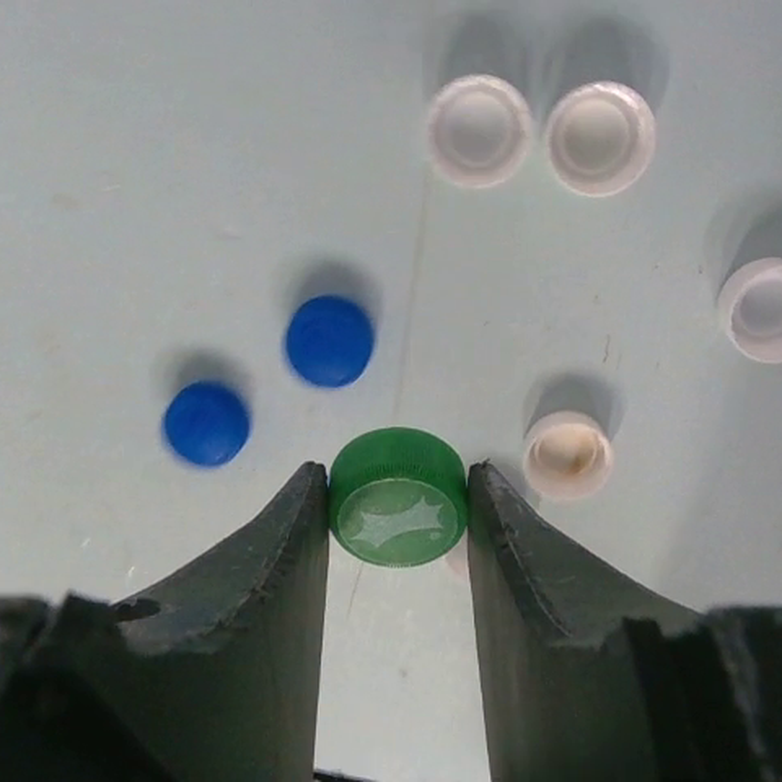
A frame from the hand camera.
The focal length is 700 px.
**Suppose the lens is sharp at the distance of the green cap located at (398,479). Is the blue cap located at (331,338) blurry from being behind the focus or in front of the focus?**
Behind the focus.

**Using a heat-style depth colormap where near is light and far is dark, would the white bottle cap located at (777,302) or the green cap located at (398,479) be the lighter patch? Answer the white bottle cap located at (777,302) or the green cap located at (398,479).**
The green cap.

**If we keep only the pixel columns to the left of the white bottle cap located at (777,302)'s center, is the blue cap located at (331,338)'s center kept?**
Yes.

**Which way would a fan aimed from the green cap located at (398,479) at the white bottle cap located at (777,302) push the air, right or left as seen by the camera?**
Right.

